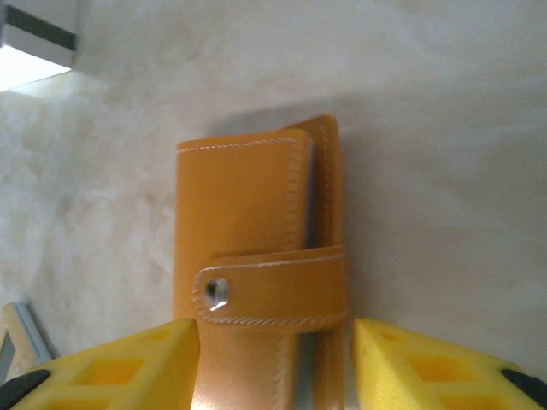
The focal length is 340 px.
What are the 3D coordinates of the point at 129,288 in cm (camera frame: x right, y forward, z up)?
(-8.1, 18.7, -4.5)

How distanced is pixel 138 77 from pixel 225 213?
12.5 cm

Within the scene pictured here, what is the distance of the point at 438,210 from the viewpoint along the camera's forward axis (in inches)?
3.96

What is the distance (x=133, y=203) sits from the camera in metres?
0.188

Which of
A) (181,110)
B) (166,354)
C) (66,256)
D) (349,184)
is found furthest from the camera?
(66,256)

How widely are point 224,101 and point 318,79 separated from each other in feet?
0.156

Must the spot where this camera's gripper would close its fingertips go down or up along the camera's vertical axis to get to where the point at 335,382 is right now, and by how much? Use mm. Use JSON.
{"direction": "down", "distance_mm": 19}

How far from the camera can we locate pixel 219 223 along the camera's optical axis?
11.5 cm

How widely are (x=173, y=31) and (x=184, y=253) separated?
0.122 metres

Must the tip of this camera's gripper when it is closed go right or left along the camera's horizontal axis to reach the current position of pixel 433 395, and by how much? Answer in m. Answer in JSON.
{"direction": "right", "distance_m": 0.026}

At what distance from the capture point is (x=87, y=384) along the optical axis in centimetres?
6.4

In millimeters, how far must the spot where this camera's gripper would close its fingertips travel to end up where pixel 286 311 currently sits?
8

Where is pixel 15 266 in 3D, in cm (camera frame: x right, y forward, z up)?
(-21.7, 28.0, -4.9)

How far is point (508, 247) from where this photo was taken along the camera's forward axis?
0.090 metres

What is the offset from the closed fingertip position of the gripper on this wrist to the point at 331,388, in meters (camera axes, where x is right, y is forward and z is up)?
(0.017, 0.011, -0.021)

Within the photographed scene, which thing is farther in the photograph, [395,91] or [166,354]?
[395,91]

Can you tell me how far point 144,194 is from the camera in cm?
18.3

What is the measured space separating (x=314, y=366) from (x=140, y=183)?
13.3 cm

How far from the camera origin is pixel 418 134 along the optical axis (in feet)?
0.343

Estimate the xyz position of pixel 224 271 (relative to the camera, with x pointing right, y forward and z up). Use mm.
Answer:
(-16, 107, -20)

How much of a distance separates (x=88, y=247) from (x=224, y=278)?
5.86 inches

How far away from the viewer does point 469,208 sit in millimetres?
96

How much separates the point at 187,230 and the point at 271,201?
37 mm

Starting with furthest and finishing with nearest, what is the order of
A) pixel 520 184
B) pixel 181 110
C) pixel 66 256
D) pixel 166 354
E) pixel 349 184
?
pixel 66 256 → pixel 181 110 → pixel 349 184 → pixel 520 184 → pixel 166 354

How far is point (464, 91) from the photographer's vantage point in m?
0.098

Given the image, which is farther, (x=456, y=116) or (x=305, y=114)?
(x=305, y=114)

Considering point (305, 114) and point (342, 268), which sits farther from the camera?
point (305, 114)
